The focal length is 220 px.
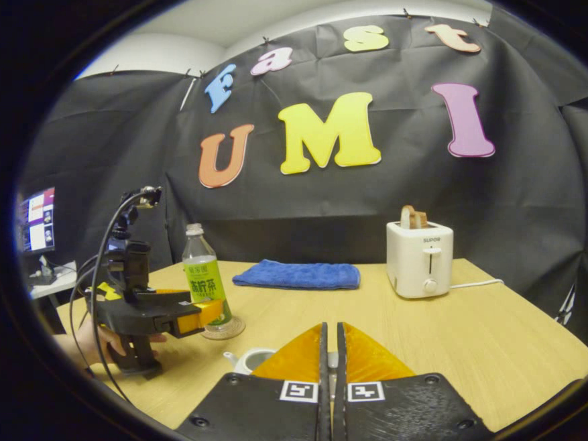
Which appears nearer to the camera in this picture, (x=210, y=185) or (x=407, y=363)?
(x=407, y=363)

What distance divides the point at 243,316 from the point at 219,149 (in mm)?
896

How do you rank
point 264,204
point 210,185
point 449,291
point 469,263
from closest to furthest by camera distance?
point 449,291, point 469,263, point 264,204, point 210,185

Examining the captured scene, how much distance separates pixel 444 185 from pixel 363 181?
269 mm

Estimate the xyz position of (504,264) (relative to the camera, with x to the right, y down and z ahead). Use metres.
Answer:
(0.691, 0.162, 0.438)

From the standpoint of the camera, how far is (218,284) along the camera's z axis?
357 millimetres

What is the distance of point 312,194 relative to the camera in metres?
0.761

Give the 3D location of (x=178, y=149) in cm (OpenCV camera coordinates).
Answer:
(-76.8, -51.5, 116.4)

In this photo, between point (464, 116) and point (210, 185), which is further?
point (210, 185)

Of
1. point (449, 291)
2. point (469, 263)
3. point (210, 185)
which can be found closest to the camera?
point (449, 291)

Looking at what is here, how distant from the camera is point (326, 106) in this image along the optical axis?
715mm

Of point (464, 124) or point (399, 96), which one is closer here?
point (464, 124)

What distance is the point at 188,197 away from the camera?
1072 mm

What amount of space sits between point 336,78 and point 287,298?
922 millimetres

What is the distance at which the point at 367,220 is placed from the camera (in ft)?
2.204

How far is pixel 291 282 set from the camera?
0.573 meters

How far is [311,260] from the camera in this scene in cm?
78.7

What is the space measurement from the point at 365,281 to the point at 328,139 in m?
0.562

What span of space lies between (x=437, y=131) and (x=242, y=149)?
0.794m

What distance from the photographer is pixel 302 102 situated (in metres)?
0.768

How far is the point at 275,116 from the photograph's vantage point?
0.836m

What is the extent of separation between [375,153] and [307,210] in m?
0.330

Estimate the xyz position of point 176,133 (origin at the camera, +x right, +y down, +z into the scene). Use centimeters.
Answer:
(-84.4, -67.4, 119.5)
